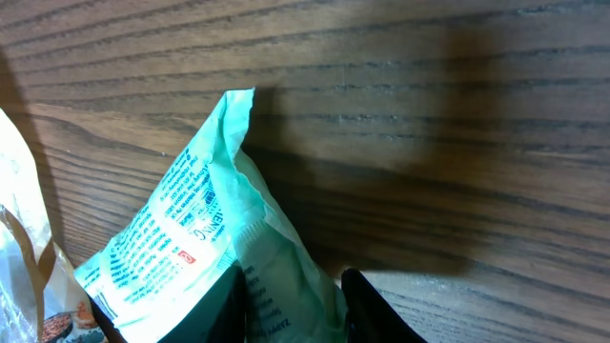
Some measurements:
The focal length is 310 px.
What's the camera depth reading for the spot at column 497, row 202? 8.1 cm.
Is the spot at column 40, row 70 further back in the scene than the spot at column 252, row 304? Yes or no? Yes.
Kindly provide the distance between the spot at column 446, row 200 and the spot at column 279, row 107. 5.6 cm.
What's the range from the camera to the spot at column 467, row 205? 8.4 cm.
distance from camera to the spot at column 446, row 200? 8.6 cm.
